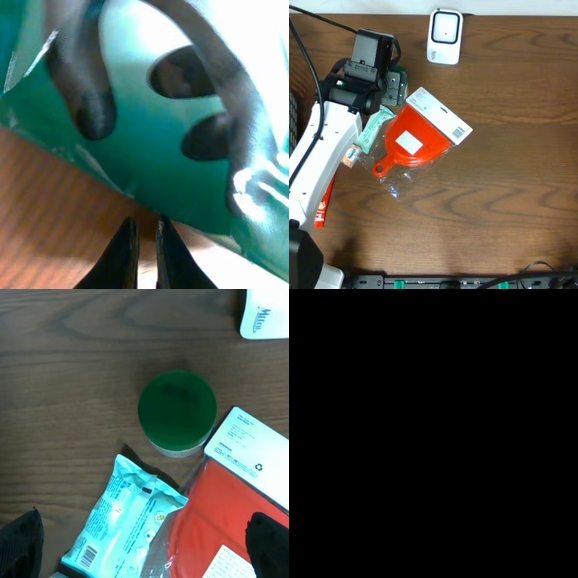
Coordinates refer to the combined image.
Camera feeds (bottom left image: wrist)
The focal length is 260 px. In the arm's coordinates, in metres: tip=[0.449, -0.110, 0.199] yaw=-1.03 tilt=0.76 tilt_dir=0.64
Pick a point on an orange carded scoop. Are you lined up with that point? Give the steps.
Orange carded scoop: pixel (288, 485)
Spot straight below the gripper: (159, 518)
Offset right in the picture: about 0.128 m
Offset up in the picture: about 0.031 m
Picture right, in the arm's axes = (cos(yaw), sin(yaw)) = (cos(-1.03), sin(-1.03)) = (0.515, -0.857)
Picture up, in the arm's axes = (-sin(yaw), cos(yaw)) = (0.857, 0.515)
Move = offset right * picture right + offset up * picture up = 0.128 * (0.515, -0.857) + 0.031 * (0.857, 0.515) = (0.092, -0.094) m
New position = tip + move = (0.449, -0.110) + (0.092, -0.094) = (0.541, -0.204) m
Length of the move = sqrt(0.092^2 + (-0.094)^2) = 0.132 m
Lined up (within 0.02 m)? 0.132 >= 0.02, so no
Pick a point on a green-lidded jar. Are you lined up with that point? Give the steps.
Green-lidded jar: pixel (177, 410)
Spot straight below the gripper: (159, 518)
Offset right in the picture: about 0.016 m
Offset up in the picture: about 0.085 m
Picture right, in the arm's axes = (cos(yaw), sin(yaw)) = (cos(-1.03), sin(-1.03)) = (0.515, -0.857)
Picture up, in the arm's axes = (-sin(yaw), cos(yaw)) = (0.857, 0.515)
Move = offset right * picture right + offset up * picture up = 0.016 * (0.515, -0.857) + 0.085 * (0.857, 0.515) = (0.081, 0.030) m
New position = tip + move = (0.449, -0.110) + (0.081, 0.030) = (0.530, -0.080) m
Length of the move = sqrt(0.081^2 + 0.030^2) = 0.086 m
Lined up (within 0.02 m)? 0.086 >= 0.02, so no
